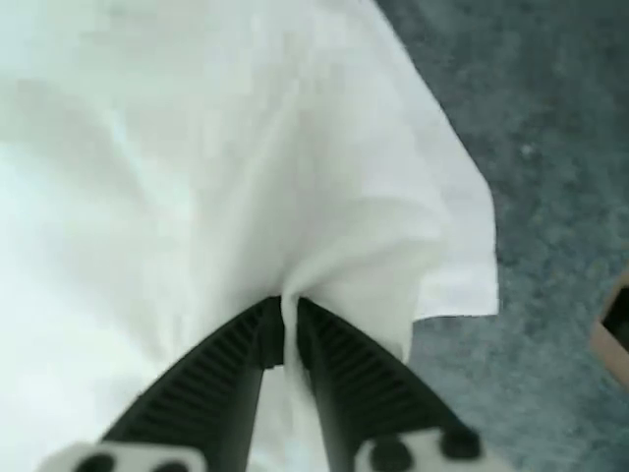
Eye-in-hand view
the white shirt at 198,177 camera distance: 12 centimetres
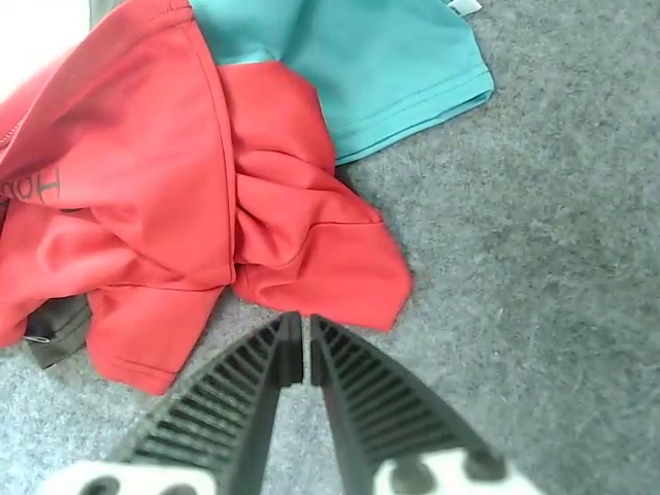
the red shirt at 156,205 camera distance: 23 centimetres
